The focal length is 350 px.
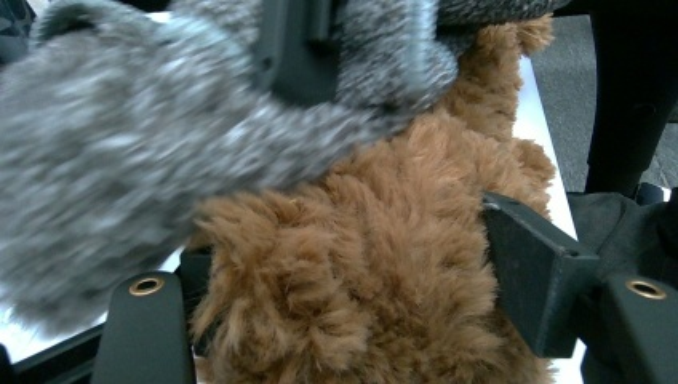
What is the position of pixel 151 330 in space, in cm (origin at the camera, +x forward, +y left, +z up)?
(6.0, 3.3, -2.4)

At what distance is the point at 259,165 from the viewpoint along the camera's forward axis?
0.323ft

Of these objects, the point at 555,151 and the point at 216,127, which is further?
the point at 555,151

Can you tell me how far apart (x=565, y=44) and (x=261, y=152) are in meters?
1.641

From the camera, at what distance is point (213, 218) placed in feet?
0.301

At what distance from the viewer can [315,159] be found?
10.5 cm

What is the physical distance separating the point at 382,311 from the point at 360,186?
0.121 feet

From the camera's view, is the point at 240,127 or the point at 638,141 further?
the point at 638,141

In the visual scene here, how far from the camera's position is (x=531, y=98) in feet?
0.861

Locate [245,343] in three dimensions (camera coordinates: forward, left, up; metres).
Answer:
(0.074, 0.020, -0.032)

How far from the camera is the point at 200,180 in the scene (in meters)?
0.093

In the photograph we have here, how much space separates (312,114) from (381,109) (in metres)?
0.023

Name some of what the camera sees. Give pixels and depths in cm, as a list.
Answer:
- grey garment (120, 160): 8.8 cm
- brown fur (352, 319): 7.9 cm

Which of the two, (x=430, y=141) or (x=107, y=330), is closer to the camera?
(x=107, y=330)

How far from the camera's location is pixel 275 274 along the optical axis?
7.7 centimetres

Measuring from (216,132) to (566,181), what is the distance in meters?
1.125

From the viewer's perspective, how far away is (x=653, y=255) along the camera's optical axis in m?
0.266

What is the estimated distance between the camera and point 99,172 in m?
0.088
